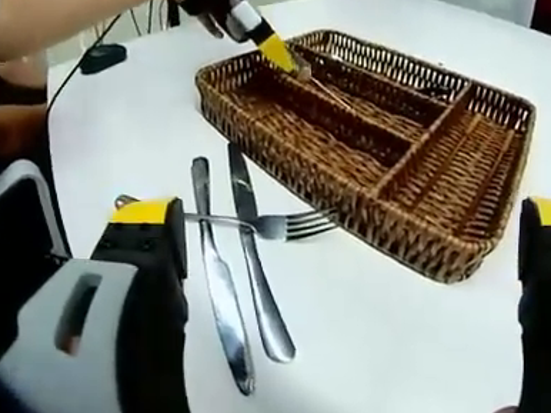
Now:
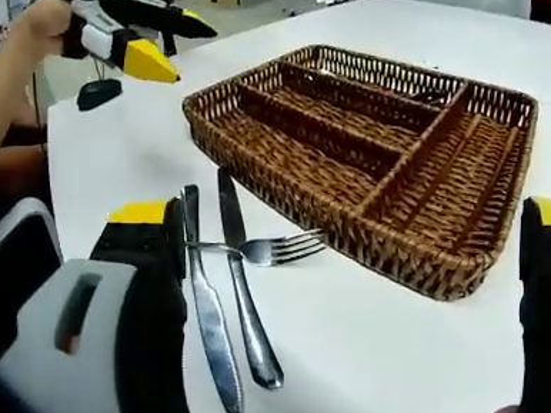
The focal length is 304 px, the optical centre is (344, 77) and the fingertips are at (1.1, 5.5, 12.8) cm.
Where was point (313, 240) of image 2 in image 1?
[323, 219]
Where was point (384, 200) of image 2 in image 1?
[393, 185]
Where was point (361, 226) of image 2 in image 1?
[376, 207]
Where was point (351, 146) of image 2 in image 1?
[363, 131]
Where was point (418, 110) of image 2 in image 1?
[426, 104]
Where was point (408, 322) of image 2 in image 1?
[412, 302]
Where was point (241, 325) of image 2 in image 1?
[253, 299]
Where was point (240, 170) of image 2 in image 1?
[252, 147]
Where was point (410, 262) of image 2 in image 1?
[418, 243]
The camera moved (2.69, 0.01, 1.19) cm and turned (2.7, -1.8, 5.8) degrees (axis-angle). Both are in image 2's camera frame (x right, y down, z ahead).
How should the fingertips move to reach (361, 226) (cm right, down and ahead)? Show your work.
Match in image 1: (376, 207)
Lens distortion: noticeable, but triangulation still works here
Corrected for the turn = (376, 207) rotated by (-2.7, 1.8, -5.8) degrees = (401, 220)
Parallax in x = 401 − 361 = 40 px
Pixels from centre = 401 − 344 = 57 px
Depth = (focal length × move right − pixels from centre × move ahead) / parallax = (304 × 2.69 − 57 × 1.19) / 40 = (817.76 − 67.83) / 40 = 749.93 / 40 = 18.7 cm
Right of the camera ≈ 1.2 cm
Down from the camera ≈ 10.0 cm
Offset = (right, down, depth) − fingertips = (1.2, 10.0, 18.7) − (1.1, 5.5, 12.8) = (0.1, 4.5, 5.9) cm
Would closing now pinch that exact spot? no
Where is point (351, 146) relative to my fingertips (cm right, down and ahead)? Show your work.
Match in image 1: (363, 131)
Lens distortion: small
Corrected for the turn = (363, 131) rotated by (-2.7, 1.8, -5.8) degrees = (379, 143)
Parallax in x = 379 − 351 = 28 px
Pixels from centre = 379 − 344 = 35 px
Depth = (focal length × move right − pixels from centre × move ahead) / parallax = (304 × 2.69 − 35 × 1.19) / 28 = (817.76 − 41.65) / 28 = 776.11 / 28 = 27.7 cm
Right of the camera = (x − centre x) × depth / focal length = (351 − 344) × 27.7 / 304 = 0.6 cm
Down from the camera = (y − centre y) × depth / focal length = (146 − 77) × 27.7 / 304 = 6.3 cm
Offset = (right, down, depth) − fingertips = (0.6, 6.3, 27.7) − (1.1, 5.5, 12.8) = (-0.5, 0.8, 14.9) cm
Would closing now pinch that exact spot? no
